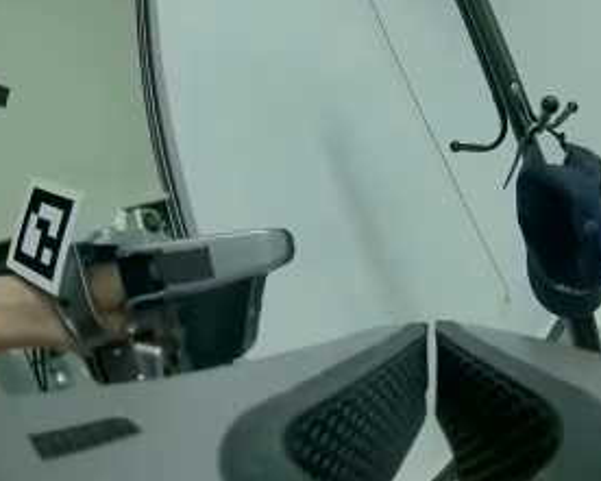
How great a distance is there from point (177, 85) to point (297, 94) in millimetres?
321

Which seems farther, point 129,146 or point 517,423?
point 129,146

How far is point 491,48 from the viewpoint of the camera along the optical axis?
373 mm

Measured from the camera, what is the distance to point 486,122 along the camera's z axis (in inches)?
48.61

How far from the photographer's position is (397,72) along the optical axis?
104.2cm

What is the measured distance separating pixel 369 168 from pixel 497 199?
0.666 meters

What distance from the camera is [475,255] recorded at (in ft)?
3.690

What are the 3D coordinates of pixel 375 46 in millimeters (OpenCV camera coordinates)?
(227, -677, 1011)

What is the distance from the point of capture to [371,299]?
0.947m

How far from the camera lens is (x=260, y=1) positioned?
0.860 meters

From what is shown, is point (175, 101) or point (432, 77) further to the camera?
point (432, 77)

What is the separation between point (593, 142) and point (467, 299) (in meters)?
0.972

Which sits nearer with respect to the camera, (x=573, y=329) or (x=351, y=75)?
(x=573, y=329)

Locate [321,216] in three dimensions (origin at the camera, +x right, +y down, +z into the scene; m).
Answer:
(0.054, -0.063, 0.909)

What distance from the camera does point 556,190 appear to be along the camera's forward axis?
11.24 inches

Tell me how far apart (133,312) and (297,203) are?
2.118 feet

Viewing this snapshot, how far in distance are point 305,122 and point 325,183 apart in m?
0.181

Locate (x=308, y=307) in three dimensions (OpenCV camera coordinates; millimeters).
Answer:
(16, 172, 879)

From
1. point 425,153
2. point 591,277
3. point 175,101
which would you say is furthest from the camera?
point 425,153

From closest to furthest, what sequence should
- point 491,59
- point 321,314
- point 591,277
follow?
point 591,277, point 491,59, point 321,314

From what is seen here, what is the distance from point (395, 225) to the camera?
997 millimetres

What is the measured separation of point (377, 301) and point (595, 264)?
2.298 ft

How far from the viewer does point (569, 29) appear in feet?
3.053
